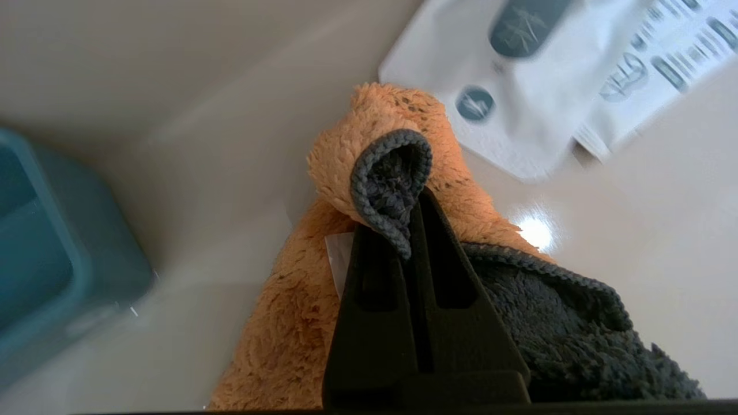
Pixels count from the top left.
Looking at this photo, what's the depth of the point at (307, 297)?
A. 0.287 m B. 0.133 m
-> B
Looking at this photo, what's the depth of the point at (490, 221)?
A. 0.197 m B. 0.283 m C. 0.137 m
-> C
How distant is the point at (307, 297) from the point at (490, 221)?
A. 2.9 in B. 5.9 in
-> A
